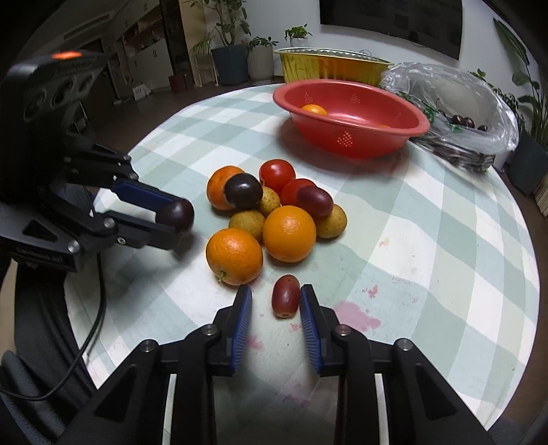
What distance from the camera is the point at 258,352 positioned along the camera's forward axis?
0.367 ft

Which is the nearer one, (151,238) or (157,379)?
(157,379)

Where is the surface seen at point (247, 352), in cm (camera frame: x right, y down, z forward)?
(-1.7, 6.9, 11.2)

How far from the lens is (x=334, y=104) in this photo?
0.886 ft

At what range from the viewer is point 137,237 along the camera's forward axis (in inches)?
4.14

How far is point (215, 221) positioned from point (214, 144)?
134mm

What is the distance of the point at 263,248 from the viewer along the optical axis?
0.503ft

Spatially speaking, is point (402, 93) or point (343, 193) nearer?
point (343, 193)

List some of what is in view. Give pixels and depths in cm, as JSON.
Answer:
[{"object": "cloth", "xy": [356, 314], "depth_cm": 12.1}, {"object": "small oblong red fruit", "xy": [285, 296], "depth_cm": 11.7}]

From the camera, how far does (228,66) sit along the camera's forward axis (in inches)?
67.38

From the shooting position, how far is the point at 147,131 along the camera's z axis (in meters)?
1.486

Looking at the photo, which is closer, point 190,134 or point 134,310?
point 134,310

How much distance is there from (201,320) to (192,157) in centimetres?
19.7

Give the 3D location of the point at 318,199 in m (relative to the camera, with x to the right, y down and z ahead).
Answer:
(0.028, -0.024, 0.130)

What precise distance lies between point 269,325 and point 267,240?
0.177 feet

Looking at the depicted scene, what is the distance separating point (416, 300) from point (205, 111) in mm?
428

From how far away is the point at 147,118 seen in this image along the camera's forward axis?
5.617ft

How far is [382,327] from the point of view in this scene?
11.3 cm
